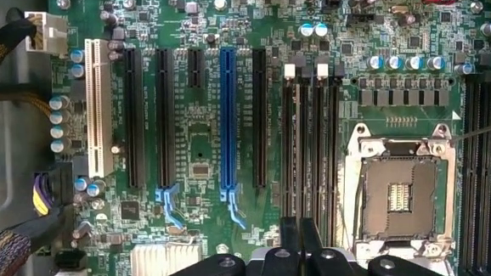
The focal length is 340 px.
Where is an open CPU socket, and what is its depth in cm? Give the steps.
Position in the image: (399, 195)
Edge pixels: (340, 196), (453, 200)
Size in the image = sqrt((453 - 340)^2 + (200 - 196)^2) = 113 px
Actual size: about 8.0 cm
Depth = focal length * actual size / size in the image = 340 * 8.0 / 113 = 24.1 cm
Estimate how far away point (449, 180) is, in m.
0.229
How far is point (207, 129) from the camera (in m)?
0.223
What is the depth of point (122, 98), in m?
0.219
